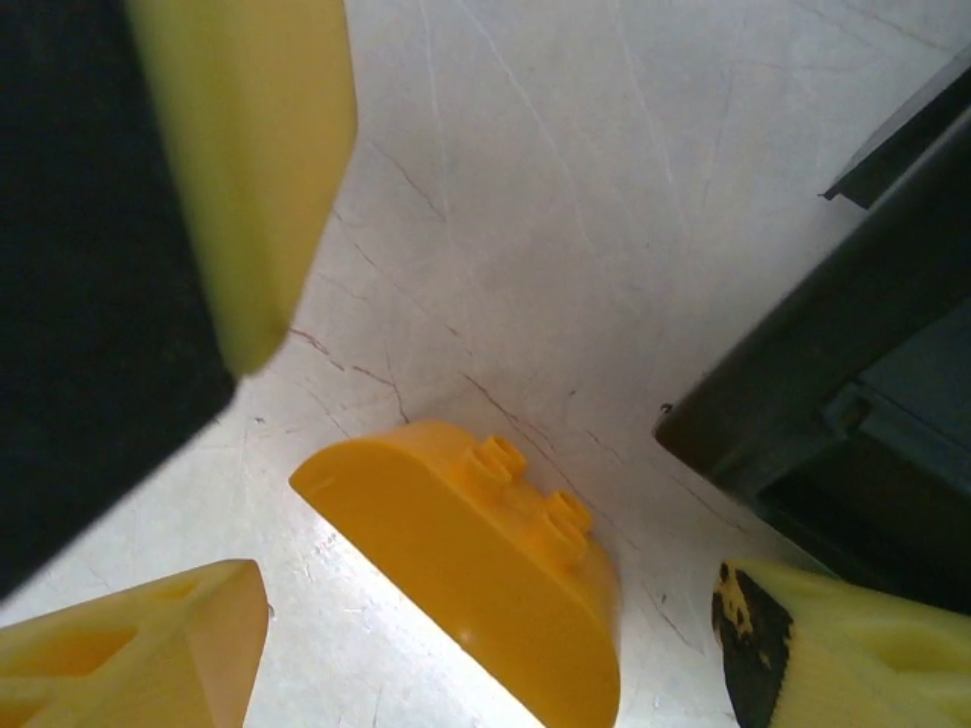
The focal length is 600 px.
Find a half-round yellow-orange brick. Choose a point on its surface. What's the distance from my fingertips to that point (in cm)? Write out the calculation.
Where the fingertips would meet: at (487, 590), depth ≈ 9.3 cm
Half-round yellow-orange brick: at (471, 563), depth ≈ 9.1 cm
Ahead = object depth - fingertip depth = 9.1 - 9.3 = -0.2 cm
Right of the fingertips ≈ -0.3 cm
Down from the fingertips ≈ -0.5 cm
Straight-line distance = sqrt(ahead^2 + right^2 + down^2) = sqrt((-0.2)^2 + (-0.3)^2 + (-0.5)^2) = 0.6 cm
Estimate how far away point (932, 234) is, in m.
0.045
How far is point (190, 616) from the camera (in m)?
0.072
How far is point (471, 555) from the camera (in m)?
0.091
